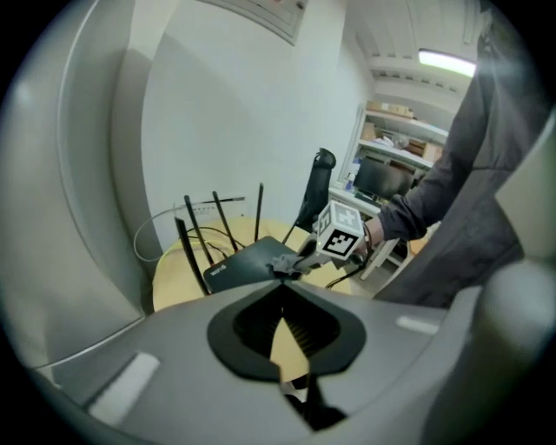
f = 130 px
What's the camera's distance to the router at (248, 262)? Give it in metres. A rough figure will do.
0.33 metres
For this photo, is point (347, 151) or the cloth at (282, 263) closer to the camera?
the cloth at (282, 263)
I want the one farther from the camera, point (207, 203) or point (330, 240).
point (207, 203)
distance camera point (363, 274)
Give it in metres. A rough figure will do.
1.13 metres
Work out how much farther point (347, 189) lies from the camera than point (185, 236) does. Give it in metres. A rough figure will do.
1.08 metres
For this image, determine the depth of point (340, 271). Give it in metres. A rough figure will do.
0.40 metres
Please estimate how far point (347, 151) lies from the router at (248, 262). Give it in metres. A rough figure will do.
1.37 metres
